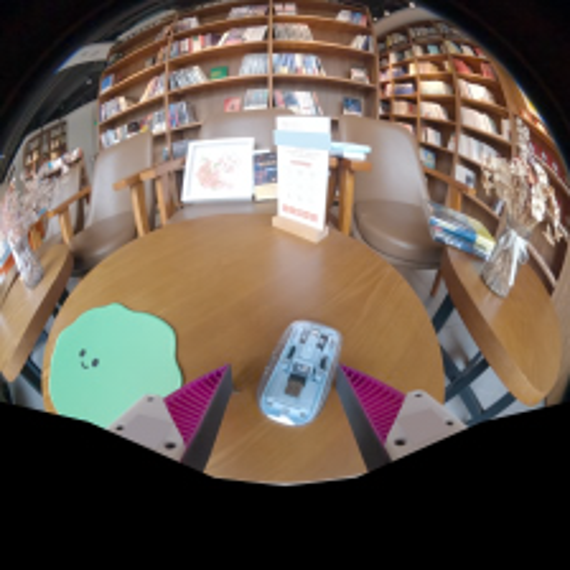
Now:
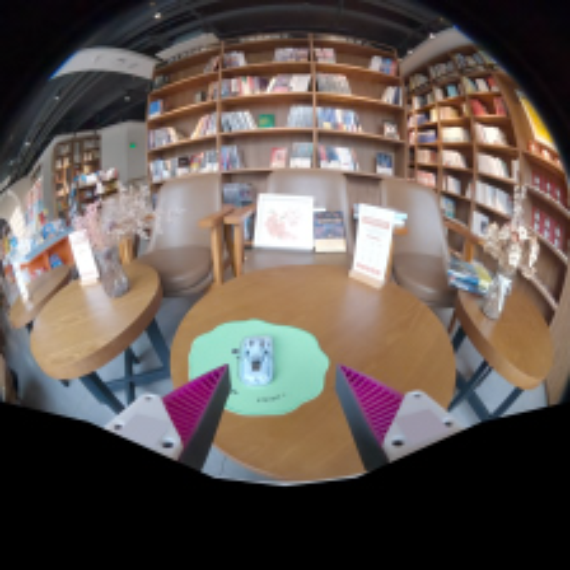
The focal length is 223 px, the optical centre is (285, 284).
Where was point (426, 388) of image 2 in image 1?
hidden
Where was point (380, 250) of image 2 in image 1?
[313, 182]
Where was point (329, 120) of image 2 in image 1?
[287, 66]
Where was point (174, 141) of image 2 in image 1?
[123, 108]
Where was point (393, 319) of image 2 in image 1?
[328, 295]
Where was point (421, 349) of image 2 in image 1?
[375, 362]
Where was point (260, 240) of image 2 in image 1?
[191, 194]
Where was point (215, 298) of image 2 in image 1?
[94, 277]
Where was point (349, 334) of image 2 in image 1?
[236, 328]
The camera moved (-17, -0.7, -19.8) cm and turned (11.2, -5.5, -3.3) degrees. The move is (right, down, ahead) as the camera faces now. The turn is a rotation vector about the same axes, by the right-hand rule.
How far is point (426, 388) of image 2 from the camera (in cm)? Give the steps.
Same point in image 1: hidden, so can't triangulate
Estimated depth ≈ 29.9 cm
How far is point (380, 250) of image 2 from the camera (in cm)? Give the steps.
Same point in image 1: (313, 182)
Lens distortion: too large to triangulate
Estimated depth ≈ 56.5 cm
